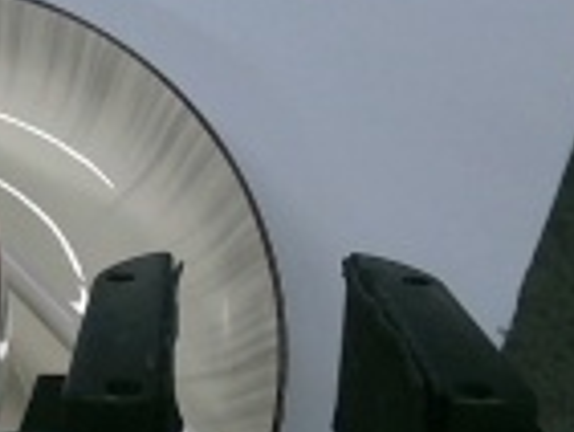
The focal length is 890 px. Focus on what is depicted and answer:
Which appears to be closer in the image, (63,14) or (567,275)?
(63,14)

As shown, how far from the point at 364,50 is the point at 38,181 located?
0.332ft

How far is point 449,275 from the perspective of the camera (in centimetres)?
23.2

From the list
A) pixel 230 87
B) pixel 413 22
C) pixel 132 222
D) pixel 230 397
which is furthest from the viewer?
pixel 413 22

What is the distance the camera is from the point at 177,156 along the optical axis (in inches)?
7.98

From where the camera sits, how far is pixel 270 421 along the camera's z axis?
0.560 feet

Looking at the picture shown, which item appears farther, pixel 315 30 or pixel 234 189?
pixel 315 30

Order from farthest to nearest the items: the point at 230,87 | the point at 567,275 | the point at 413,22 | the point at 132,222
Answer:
the point at 567,275
the point at 413,22
the point at 230,87
the point at 132,222

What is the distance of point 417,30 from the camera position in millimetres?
266

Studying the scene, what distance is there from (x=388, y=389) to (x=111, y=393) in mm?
28

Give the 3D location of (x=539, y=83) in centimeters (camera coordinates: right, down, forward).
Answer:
(7.0, -3.7, 26.5)

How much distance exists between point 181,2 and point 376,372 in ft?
0.608

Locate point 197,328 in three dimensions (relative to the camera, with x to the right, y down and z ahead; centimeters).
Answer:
(-2.0, 2.5, 19.5)

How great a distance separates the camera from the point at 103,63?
208 millimetres

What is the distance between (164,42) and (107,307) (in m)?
0.168

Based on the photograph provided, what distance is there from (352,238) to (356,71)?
0.052 meters

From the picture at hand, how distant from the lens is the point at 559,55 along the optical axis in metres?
0.271

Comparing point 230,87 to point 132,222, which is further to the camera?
point 230,87

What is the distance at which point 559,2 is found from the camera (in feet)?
0.917

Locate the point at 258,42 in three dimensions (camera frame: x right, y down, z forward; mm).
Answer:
(-9, -48, 255)

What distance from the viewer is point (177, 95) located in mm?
201

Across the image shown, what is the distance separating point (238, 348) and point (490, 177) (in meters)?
0.097

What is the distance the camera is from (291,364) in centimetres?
21.3
